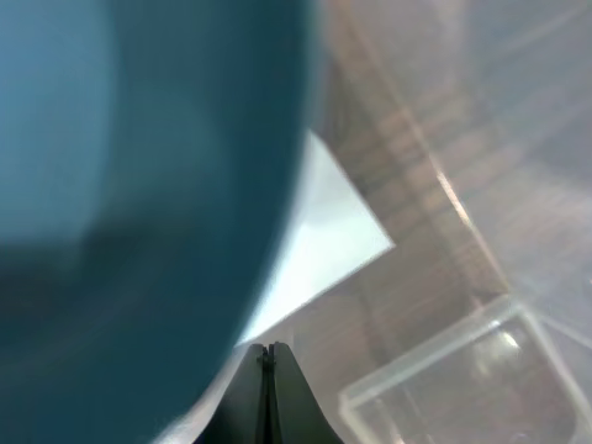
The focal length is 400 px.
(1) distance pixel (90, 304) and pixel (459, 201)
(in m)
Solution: ~0.117 m
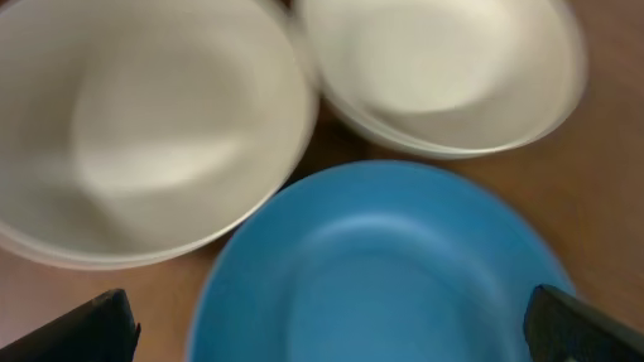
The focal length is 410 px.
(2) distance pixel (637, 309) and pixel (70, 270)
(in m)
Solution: ~0.360 m
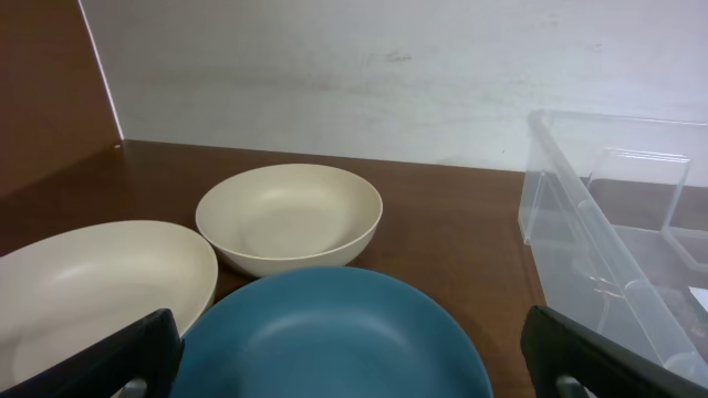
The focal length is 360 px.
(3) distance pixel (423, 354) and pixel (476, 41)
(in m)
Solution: ~0.446 m
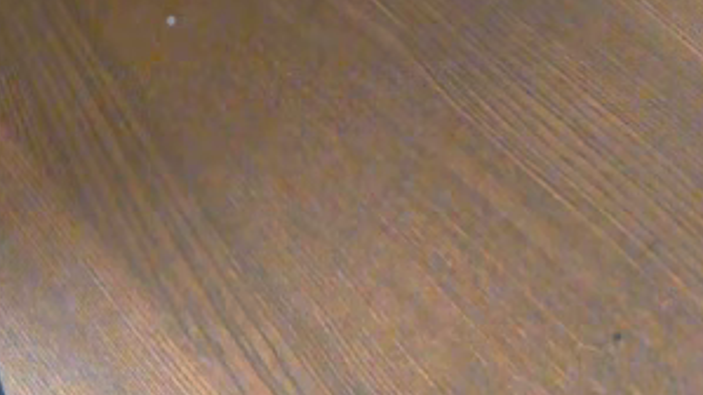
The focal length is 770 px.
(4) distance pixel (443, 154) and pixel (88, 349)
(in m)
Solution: ~0.191 m
